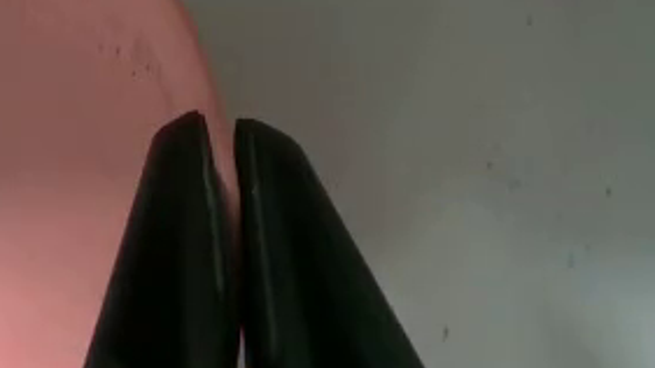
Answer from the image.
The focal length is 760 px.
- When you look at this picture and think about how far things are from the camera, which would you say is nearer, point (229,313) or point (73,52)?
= point (229,313)
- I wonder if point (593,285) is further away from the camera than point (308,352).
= Yes.
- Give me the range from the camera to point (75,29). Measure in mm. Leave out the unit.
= 136
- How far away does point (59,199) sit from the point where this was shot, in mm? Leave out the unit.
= 140
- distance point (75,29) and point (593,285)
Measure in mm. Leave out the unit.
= 128
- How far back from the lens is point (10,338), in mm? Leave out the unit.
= 142
